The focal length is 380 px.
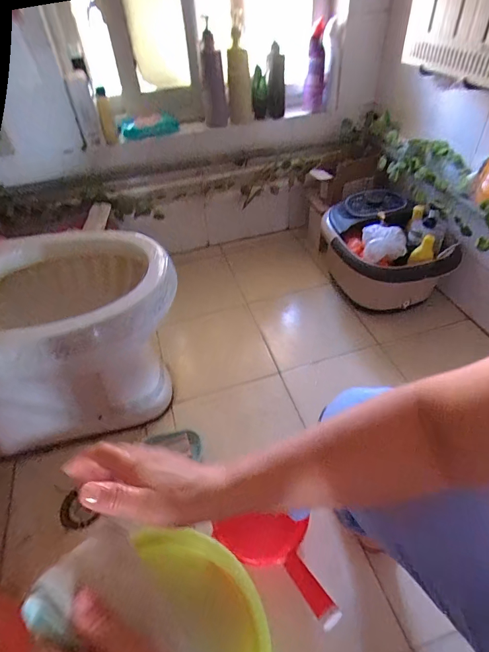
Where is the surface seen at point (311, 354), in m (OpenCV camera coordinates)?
(0.188, 0.079, 1.062)

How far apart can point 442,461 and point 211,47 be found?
1340 mm

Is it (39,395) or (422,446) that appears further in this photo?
(39,395)

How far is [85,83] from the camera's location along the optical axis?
105.9 centimetres

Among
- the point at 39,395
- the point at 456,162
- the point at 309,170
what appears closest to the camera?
the point at 39,395

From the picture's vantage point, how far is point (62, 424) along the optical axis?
2.878 ft

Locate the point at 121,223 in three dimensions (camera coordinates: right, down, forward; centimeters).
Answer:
(-39.6, -33.2, 122.2)

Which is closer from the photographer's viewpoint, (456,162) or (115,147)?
(456,162)

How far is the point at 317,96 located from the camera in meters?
1.343

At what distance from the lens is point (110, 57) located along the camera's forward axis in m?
1.159

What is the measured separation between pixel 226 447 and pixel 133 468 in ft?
2.058

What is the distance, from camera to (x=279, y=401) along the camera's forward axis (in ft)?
3.203

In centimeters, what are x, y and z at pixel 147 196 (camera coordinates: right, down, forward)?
(-33.0, -44.0, 128.1)

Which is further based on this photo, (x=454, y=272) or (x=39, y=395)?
(x=454, y=272)

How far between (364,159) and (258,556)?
112.2 centimetres

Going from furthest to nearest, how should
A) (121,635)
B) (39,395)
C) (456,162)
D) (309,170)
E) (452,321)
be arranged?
(309,170), (452,321), (456,162), (39,395), (121,635)

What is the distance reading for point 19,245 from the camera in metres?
0.798

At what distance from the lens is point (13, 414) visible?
0.840 meters

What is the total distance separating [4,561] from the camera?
29.45 inches

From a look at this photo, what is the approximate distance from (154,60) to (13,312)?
0.919 m

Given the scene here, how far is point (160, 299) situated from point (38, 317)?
38.1 cm

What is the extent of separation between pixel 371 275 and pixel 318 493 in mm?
819

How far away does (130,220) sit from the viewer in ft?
4.086
